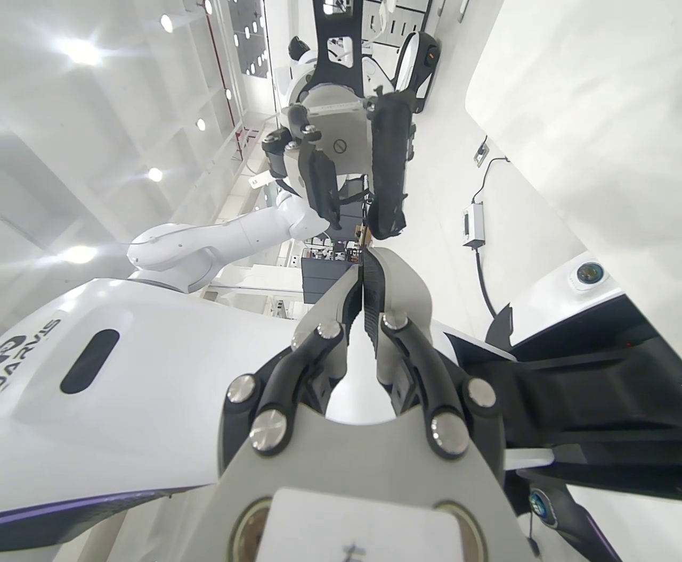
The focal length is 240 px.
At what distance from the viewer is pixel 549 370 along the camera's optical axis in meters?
0.563

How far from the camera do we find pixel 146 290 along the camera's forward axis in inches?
13.49

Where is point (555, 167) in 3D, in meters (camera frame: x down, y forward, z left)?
(-0.116, 0.292, -0.239)

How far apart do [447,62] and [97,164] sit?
16.829ft

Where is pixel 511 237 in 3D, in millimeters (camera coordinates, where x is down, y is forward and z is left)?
(-130, 1211, -768)

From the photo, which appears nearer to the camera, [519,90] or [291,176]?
[291,176]

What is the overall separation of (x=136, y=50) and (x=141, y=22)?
52.4cm

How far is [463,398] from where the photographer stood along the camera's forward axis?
0.218ft

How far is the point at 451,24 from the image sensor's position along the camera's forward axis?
2.145 m

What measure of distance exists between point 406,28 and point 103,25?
4.571 meters

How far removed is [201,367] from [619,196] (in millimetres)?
499

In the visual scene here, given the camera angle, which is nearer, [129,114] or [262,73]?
[129,114]

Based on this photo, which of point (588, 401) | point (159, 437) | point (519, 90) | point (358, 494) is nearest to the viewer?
point (358, 494)

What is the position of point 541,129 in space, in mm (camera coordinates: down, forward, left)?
(-179, 319, -242)

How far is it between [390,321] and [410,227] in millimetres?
2690

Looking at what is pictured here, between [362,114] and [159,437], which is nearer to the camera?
[362,114]

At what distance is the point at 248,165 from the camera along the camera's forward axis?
6.671m

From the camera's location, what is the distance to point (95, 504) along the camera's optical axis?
0.248 metres

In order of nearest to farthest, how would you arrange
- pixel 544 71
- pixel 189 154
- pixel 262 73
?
1. pixel 544 71
2. pixel 189 154
3. pixel 262 73

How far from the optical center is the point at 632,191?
0.216 metres

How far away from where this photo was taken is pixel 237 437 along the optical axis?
0.061 metres

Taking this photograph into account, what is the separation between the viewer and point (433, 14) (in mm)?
2552

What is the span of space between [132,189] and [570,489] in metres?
6.154
